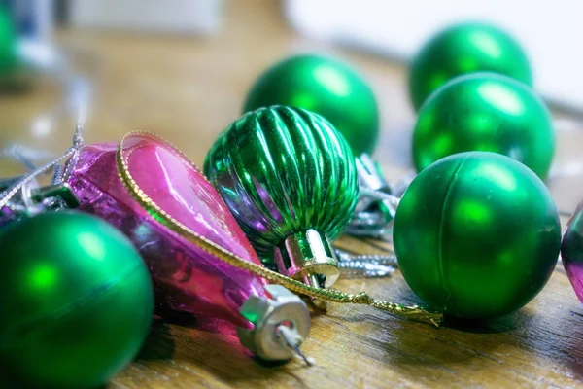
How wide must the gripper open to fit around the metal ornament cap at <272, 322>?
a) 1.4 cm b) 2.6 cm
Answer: a) 1.4 cm
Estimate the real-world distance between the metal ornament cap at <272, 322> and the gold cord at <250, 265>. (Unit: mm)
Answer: 13 mm
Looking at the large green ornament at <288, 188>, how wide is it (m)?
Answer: 0.029 m
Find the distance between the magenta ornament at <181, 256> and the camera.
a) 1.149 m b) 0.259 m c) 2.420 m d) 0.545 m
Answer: b) 0.259 m
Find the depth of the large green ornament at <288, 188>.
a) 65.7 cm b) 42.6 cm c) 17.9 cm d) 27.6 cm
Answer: d) 27.6 cm
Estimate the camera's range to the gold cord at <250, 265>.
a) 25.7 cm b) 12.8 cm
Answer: a) 25.7 cm
